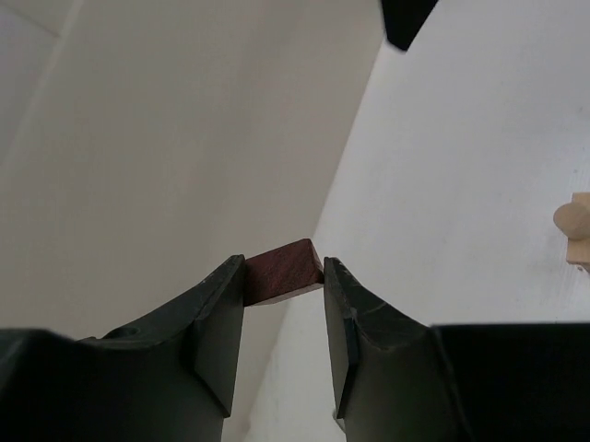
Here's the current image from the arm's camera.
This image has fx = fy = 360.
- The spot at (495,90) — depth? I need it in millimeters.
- 580 mm
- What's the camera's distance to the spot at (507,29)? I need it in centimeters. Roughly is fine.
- 60 cm
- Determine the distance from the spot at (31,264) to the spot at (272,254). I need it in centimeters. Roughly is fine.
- 50 cm
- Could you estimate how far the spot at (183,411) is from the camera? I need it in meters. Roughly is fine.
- 0.07 m
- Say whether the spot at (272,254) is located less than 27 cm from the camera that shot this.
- yes
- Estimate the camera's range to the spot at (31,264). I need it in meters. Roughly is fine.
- 0.49 m
